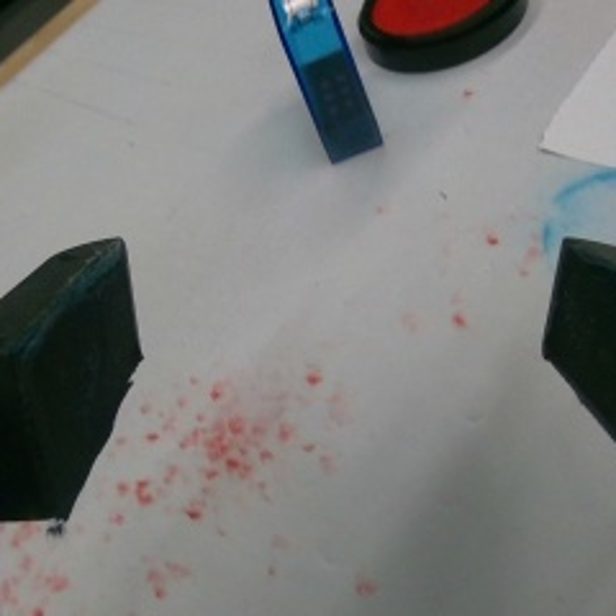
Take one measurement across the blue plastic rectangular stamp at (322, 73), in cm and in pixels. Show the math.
Actual size ≈ 1.9 cm
Opposite edges: (297, 83), (352, 63)
Size in the image = √((352 - 297)² + (83 - 63)²) = 59 px
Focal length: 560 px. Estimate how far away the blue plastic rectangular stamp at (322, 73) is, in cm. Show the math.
Depth = focal length · actual size / size in the image = 560 · 1.9 / 59 = 18.0 cm
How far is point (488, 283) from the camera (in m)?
0.16
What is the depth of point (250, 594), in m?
0.14
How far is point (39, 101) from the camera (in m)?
0.34
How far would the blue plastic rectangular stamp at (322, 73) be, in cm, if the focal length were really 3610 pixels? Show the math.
Depth = focal length · actual size / size in the image = 3610 · 1.9 / 59 = 116.3 cm
